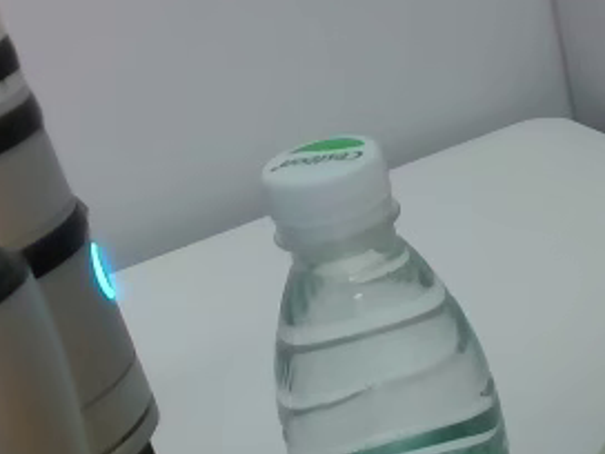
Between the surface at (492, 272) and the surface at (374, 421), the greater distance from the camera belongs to the surface at (492, 272).
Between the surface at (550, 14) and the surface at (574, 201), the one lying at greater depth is the surface at (550, 14).
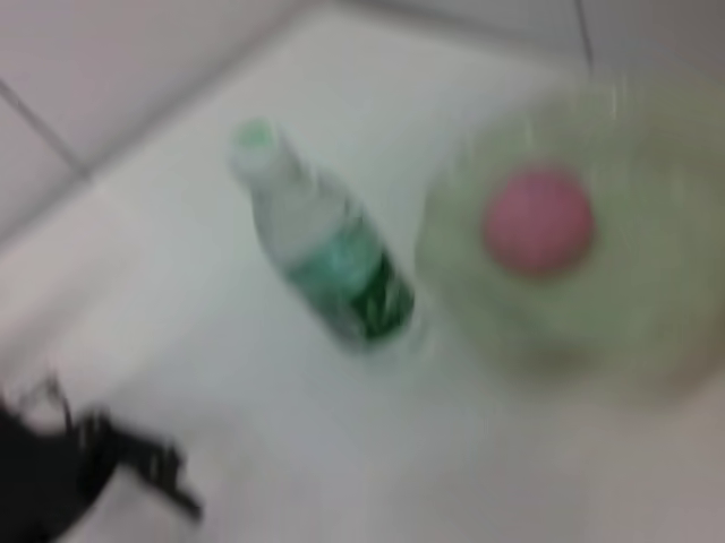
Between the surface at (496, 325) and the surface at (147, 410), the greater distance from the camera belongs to the surface at (147, 410).
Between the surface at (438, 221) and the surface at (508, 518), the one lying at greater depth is the surface at (438, 221).
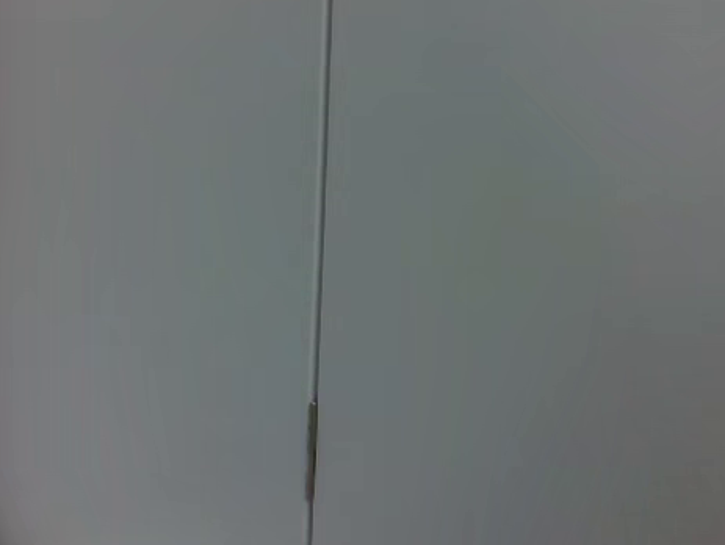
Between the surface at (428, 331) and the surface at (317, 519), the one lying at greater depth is the surface at (317, 519).
